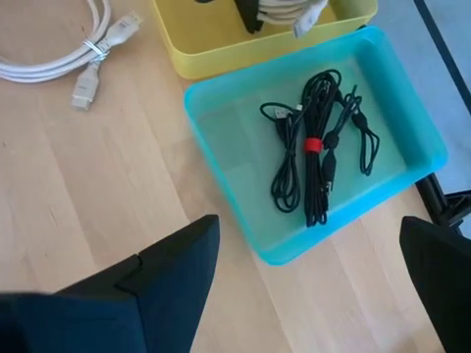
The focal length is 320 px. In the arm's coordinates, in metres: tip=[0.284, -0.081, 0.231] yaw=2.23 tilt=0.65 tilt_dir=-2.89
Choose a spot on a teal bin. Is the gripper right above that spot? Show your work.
Teal bin: pixel (401, 127)
Going straight down, the gripper lands at: (228, 242)
Offset right in the image: about 0.209 m
Offset up in the image: about 0.144 m
Image right, in the arm's axes = (cos(yaw), sin(yaw)) = (cos(2.23), sin(2.23)) = (-0.612, 0.790)
Image up, in the arm's axes = (-sin(yaw), cos(yaw)) = (-0.790, -0.612)
Move = offset right * image right + offset up * image up = 0.209 * (-0.612, 0.790) + 0.144 * (-0.790, -0.612) = (-0.242, 0.077) m
New position = tip + move = (0.284, -0.081) + (-0.242, 0.077) = (0.042, -0.004) m
Distance to move = sqrt((-0.242)^2 + 0.077^2) = 0.254 m
Lined up (within 0.02 m)? 0.254 >= 0.02, so no
